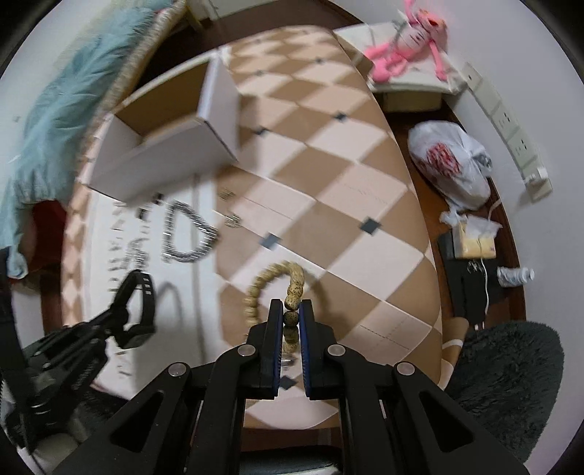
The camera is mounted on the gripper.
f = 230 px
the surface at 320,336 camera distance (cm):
8.3
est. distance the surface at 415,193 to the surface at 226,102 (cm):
20.6
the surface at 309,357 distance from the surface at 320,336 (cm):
1.3
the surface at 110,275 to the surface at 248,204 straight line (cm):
21.3
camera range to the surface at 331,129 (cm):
19.9
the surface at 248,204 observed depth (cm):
20.1
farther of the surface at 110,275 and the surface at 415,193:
surface at 110,275
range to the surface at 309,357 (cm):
7.2
